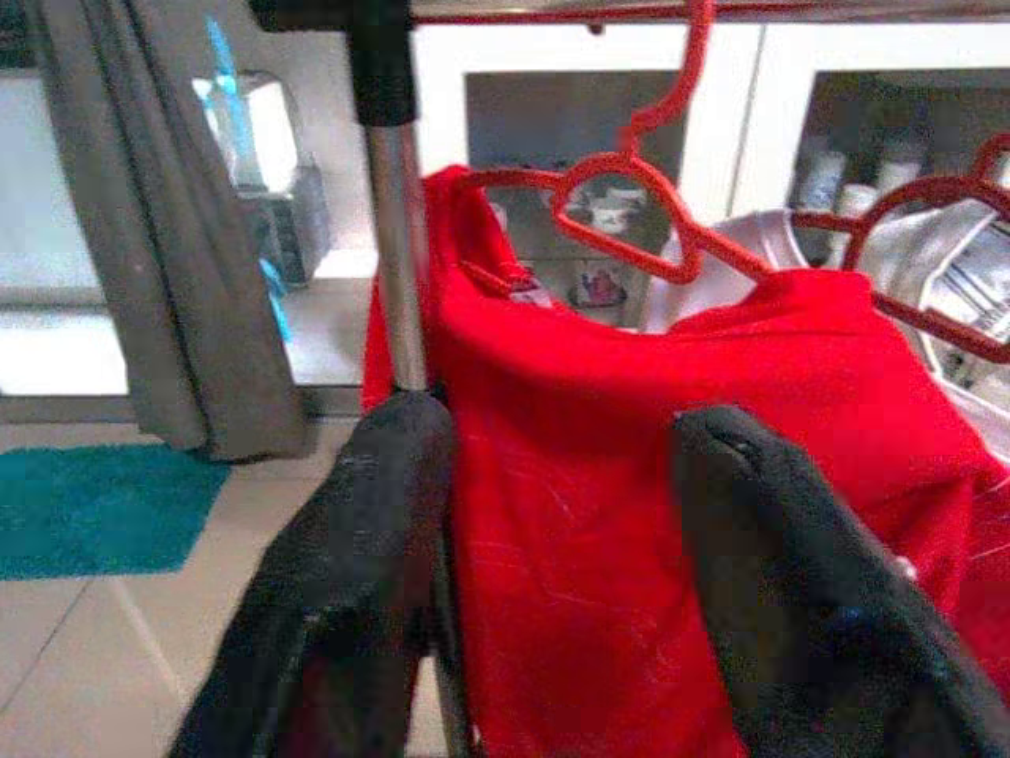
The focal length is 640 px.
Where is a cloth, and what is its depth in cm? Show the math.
Pixel: (160, 212)
Endpoints: (89, 249), (239, 204)
Span in the image = sqrt((239 - 89)**2 + (249 - 204)**2) = 157 px
Real span ~ 23.4 cm
Depth = focal length * real span / span in the image = 640 * 23.4 / 157 = 95.4 cm
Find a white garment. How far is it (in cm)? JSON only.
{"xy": [906, 253], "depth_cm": 33.7}
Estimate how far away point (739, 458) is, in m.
0.077
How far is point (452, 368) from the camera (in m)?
0.264
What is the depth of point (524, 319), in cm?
24.4
